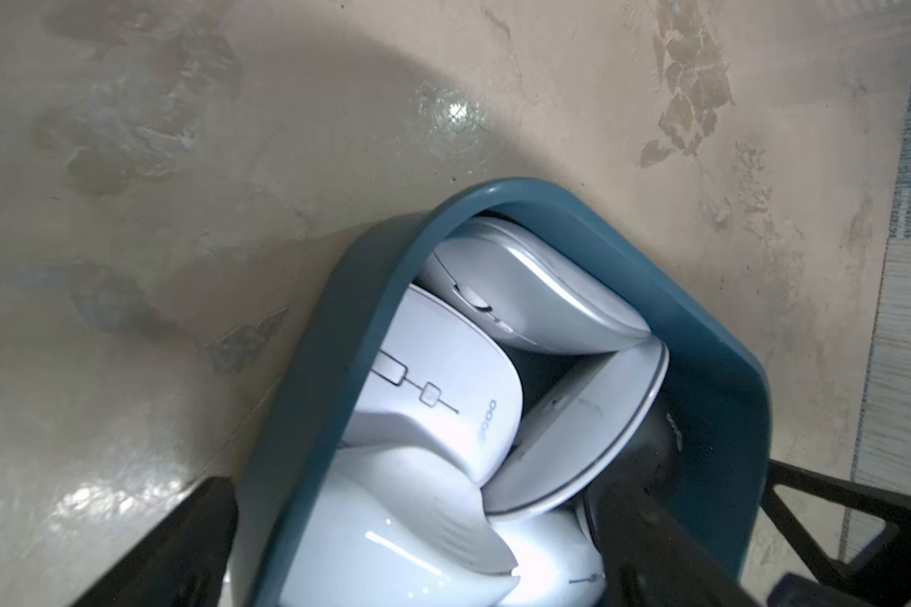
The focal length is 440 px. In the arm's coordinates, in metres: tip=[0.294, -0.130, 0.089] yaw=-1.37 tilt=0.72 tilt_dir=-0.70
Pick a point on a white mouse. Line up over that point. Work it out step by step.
White mouse: at (392, 548)
Spot straight below the gripper: (308, 395)
Error right in the image: about 0.005 m
Error up in the image: about -0.025 m
Image right, in the arm's axes = (cos(yaw), sin(yaw)) = (cos(-1.37), sin(-1.37)) = (0.199, -0.980)
Image up, in the arm's axes = (-sin(yaw), cos(yaw)) = (0.980, 0.199)
Move = error right * image right + error up * image up = 0.005 * (0.199, -0.980) + (-0.025) * (0.980, 0.199) = (-0.024, -0.010) m
Goal = tip + move = (0.294, -0.130) + (-0.024, -0.010) = (0.270, -0.140) m
Length of the move = sqrt((-0.024)^2 + (-0.010)^2) = 0.026 m
Lined up already (within 0.02 m)? 0.026 >= 0.02, so no
